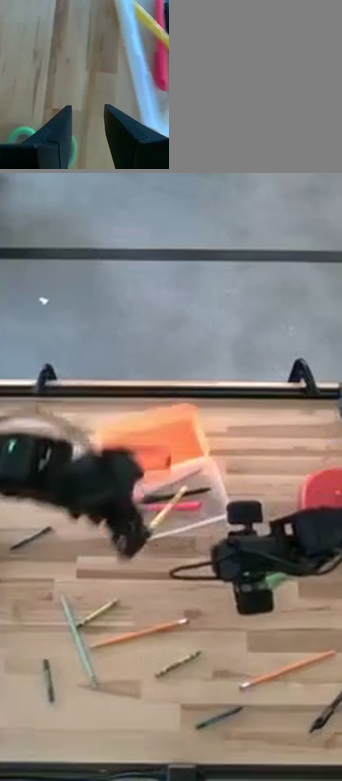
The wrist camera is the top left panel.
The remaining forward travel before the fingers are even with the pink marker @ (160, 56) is 4 inches.
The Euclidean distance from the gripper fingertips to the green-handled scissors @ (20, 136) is 3 inches.
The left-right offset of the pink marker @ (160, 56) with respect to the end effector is 4 inches to the right.
